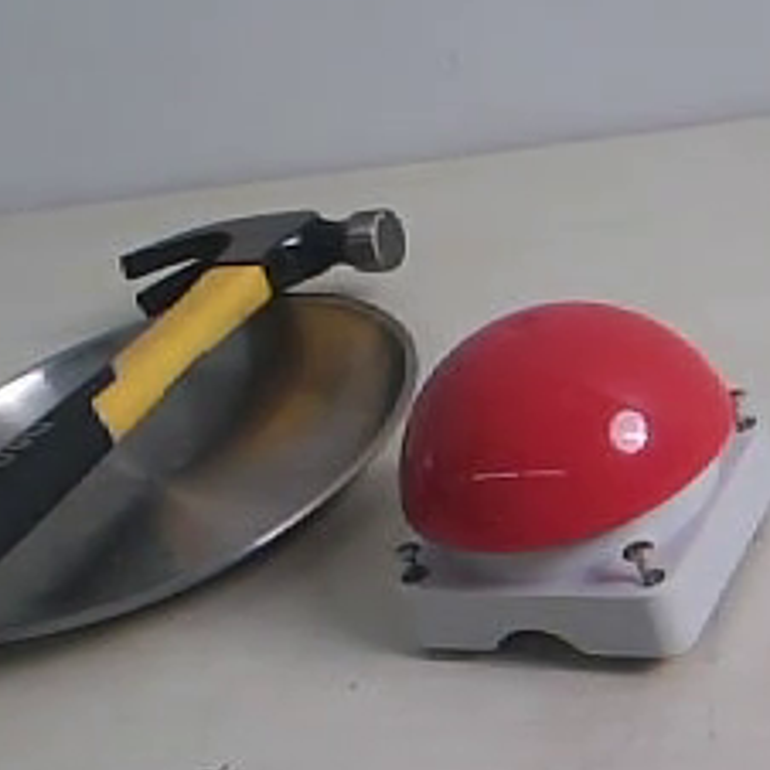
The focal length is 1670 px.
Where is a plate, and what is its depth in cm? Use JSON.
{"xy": [284, 410], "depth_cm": 60.2}
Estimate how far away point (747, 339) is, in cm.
56.0
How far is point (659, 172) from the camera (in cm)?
69.9
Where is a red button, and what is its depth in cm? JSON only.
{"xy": [567, 420], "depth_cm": 41.8}
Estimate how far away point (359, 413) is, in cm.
57.7
